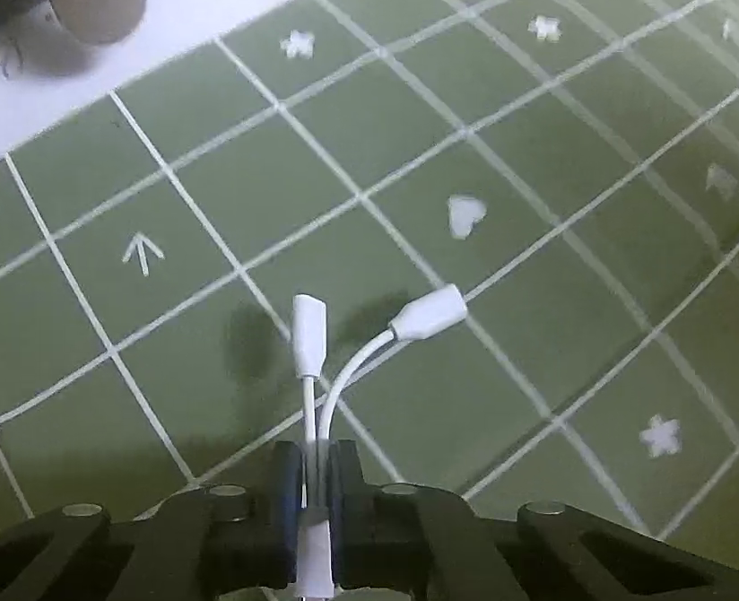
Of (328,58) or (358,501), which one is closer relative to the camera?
(358,501)

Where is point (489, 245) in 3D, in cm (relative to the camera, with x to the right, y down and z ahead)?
(4.0, -1.8, 21.7)

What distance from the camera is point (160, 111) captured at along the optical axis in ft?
0.769

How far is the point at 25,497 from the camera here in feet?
0.565

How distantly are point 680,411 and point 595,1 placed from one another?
193 mm

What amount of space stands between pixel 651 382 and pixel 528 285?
0.169 ft

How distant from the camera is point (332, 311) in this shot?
0.204 meters

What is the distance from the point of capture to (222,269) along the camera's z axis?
20.8 cm

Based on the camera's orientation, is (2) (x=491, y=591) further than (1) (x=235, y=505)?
No

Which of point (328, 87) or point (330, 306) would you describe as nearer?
point (330, 306)

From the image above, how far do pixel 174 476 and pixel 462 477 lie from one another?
82 millimetres

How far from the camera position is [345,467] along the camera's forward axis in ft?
0.399

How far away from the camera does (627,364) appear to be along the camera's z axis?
0.202 m

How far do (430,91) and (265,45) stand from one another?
6.9cm

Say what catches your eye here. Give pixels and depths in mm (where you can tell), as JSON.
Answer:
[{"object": "green checked cloth", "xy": [592, 211], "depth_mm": 226}, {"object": "white Y-shaped adapter cable", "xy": [310, 335]}]

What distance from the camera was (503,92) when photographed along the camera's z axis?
24.7 centimetres

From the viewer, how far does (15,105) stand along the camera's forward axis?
23.4 cm

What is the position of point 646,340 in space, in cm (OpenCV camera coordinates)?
(9.1, 1.3, 20.6)
